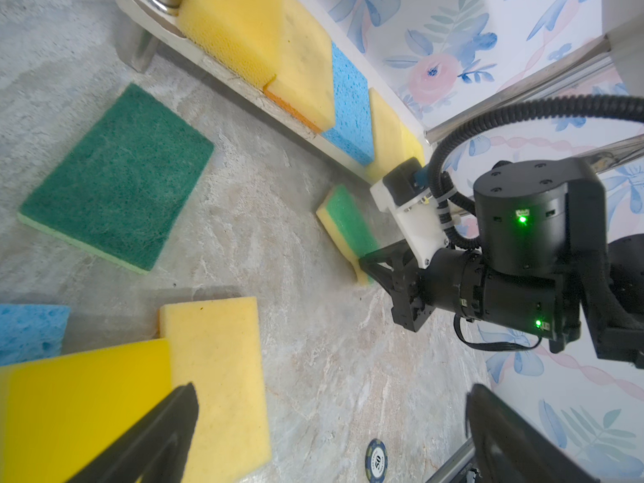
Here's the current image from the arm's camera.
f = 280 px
A lid slides in horizontally and hides the bright yellow sponge near (75, 402) only after hiding the pale yellow sponge near (218, 373). From which side of the image does it enter: right or left? right
Going sideways from the right border of the picture to the bright yellow sponge near (75, 402), would the path cross the pale yellow sponge near (218, 373)'s horizontal position? yes
